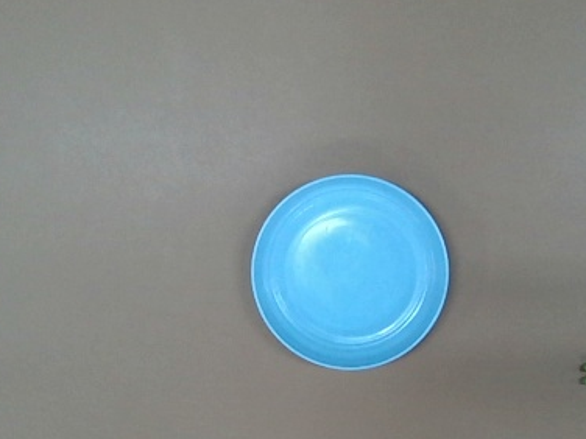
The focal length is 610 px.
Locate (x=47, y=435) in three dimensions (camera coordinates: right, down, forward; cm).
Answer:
(-27.8, 24.5, 67.8)

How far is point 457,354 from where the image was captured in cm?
62.1

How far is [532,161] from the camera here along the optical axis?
1.993 feet

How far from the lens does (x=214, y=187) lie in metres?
0.65

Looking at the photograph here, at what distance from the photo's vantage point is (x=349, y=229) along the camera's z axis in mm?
624

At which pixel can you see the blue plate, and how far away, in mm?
(351, 273), 625 mm

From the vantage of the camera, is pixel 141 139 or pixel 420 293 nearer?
pixel 420 293

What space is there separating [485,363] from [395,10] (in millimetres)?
374

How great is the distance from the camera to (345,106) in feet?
2.06

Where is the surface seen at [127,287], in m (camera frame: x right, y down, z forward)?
(-0.179, 0.074, 0.660)

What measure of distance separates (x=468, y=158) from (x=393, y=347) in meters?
0.21

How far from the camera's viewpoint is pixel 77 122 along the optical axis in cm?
66.0

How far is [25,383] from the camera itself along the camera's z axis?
678mm

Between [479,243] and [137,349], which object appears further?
[137,349]

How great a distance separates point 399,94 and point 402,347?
258 millimetres

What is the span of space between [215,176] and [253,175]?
0.04 m

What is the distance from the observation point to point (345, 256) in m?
0.62
